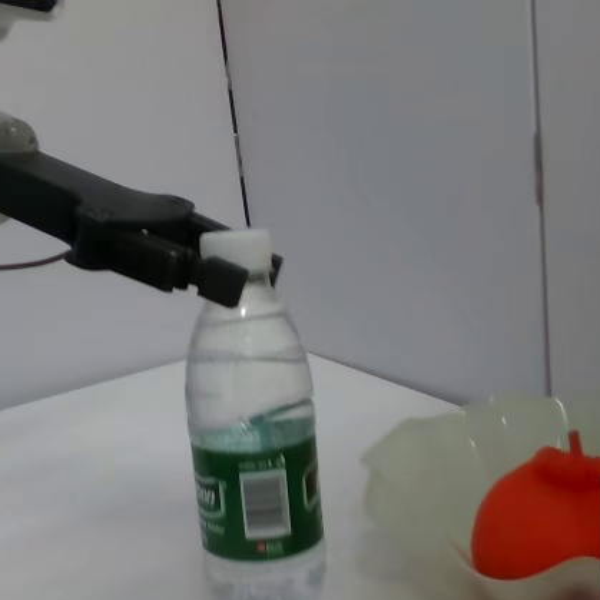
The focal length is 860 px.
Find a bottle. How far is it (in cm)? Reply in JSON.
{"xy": [249, 375], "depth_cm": 41.4}
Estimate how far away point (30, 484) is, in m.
0.68
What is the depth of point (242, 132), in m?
0.91
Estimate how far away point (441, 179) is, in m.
0.66
